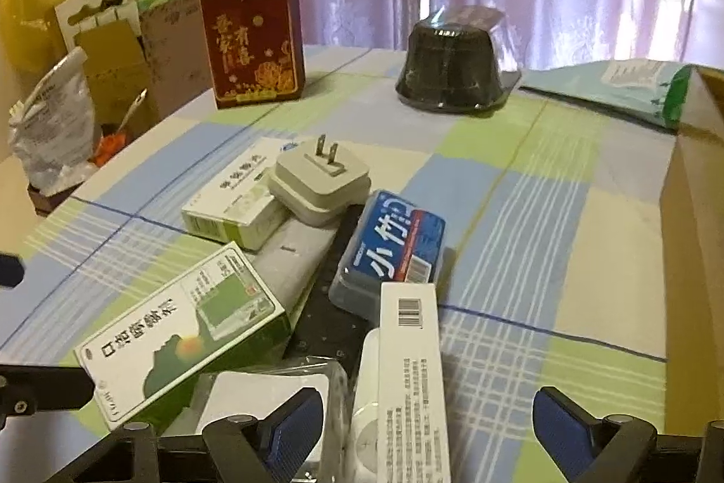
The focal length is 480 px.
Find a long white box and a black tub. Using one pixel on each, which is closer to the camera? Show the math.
Long white box: at (415, 401), depth ≈ 18.0 cm
Black tub: at (450, 65), depth ≈ 46.5 cm
Compare the depths: 18.0 < 46.5
Answer: long white box
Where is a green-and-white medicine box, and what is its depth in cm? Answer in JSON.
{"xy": [184, 331], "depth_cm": 22.1}
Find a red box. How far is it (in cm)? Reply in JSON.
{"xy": [253, 33], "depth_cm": 45.6}
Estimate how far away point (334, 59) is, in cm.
62.8
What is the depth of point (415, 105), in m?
0.496
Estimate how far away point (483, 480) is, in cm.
20.9
